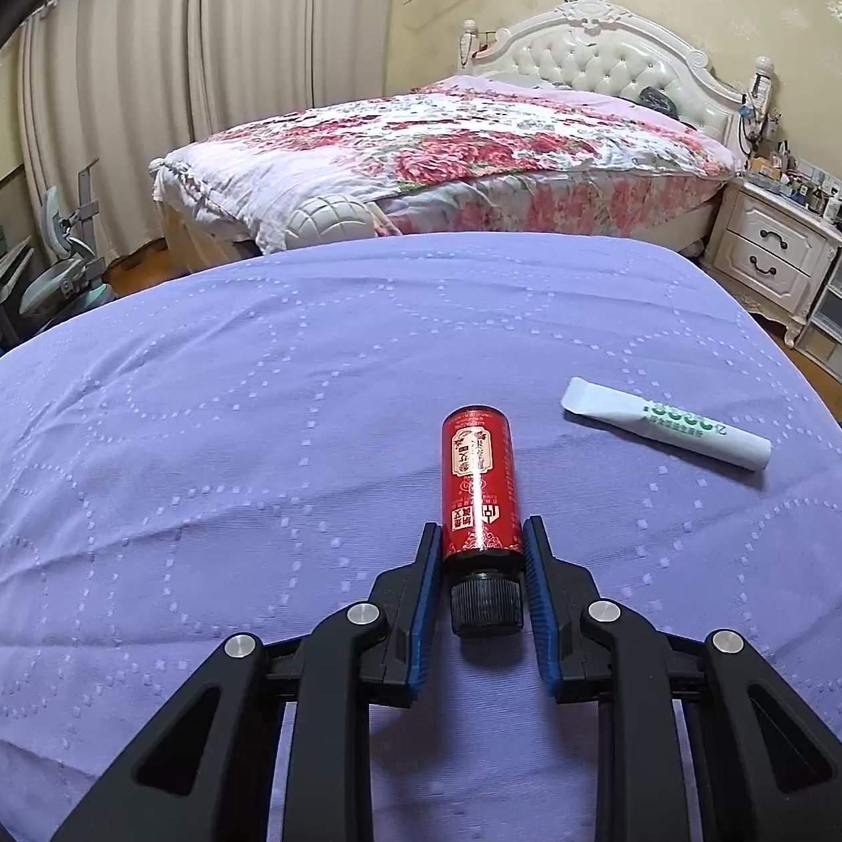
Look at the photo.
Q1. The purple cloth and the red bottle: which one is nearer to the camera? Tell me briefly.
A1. Going with the red bottle.

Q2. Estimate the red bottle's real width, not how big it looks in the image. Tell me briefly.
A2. The red bottle: about 2 cm.

